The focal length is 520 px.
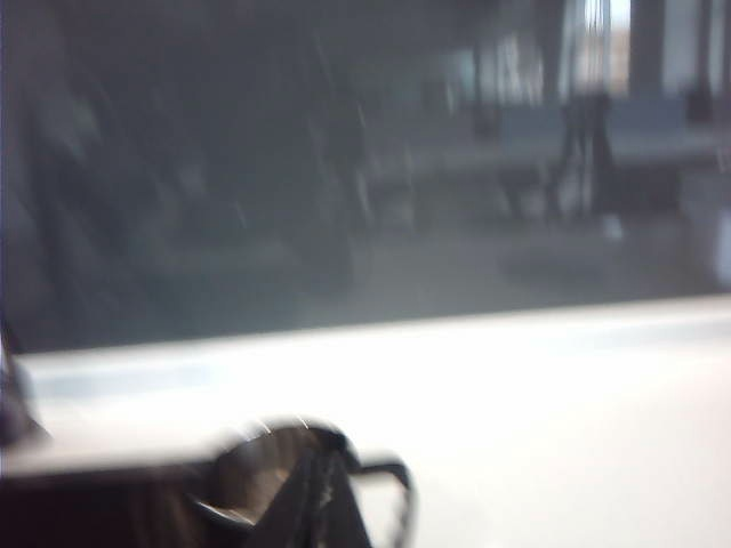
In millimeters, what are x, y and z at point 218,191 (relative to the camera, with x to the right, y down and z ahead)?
(-158, -83, 535)

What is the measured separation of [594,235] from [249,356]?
0.403m

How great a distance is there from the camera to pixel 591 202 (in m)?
0.570

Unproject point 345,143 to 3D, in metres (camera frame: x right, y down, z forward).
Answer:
(-0.027, -0.133, 0.533)

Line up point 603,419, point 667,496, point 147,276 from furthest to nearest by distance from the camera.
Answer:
point 147,276 > point 603,419 > point 667,496

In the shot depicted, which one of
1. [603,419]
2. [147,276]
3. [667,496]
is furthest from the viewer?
[147,276]

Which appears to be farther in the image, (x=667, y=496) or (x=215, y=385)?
(x=215, y=385)

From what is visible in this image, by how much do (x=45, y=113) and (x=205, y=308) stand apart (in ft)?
0.795

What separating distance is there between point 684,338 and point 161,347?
0.589m

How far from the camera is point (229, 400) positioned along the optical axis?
570mm

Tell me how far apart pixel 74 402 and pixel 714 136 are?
74.4 cm

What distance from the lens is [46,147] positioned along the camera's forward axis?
509 mm

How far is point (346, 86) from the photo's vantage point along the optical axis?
51.9 cm

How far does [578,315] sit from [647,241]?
0.365ft

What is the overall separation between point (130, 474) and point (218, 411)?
0.372 feet

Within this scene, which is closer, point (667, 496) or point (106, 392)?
point (667, 496)

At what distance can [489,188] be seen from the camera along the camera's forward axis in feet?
1.828

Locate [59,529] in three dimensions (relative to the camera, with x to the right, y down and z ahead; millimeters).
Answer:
(-254, 209, 423)

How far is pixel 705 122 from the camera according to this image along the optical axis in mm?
555

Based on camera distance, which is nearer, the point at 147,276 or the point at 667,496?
the point at 667,496

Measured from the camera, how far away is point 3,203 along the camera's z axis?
518 mm

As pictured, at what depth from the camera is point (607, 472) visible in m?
0.413

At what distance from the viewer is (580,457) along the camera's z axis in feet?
1.420
